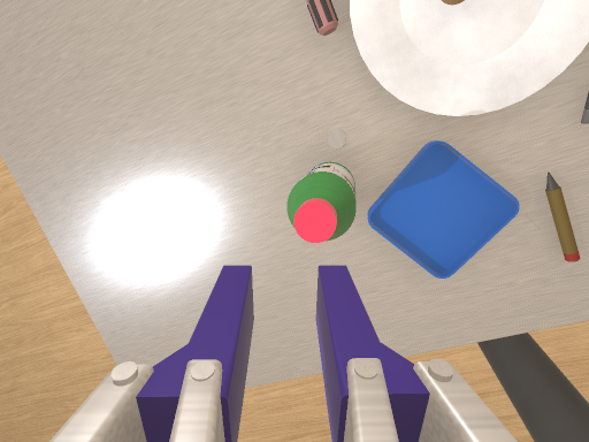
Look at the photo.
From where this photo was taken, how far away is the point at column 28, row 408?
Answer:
From the viewpoint of this photo, the point at column 28, row 408 is 60.0 inches away.
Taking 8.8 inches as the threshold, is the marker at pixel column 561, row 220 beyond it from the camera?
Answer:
Yes.
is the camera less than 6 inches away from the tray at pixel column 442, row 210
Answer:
No.
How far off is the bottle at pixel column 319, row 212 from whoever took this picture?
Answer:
The range from the camera to the bottle at pixel column 319, row 212 is 8.9 inches.
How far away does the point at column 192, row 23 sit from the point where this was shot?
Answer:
Seen from the camera, the point at column 192, row 23 lies at a depth of 13.6 inches.
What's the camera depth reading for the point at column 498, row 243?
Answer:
The depth of the point at column 498, row 243 is 13.8 inches.
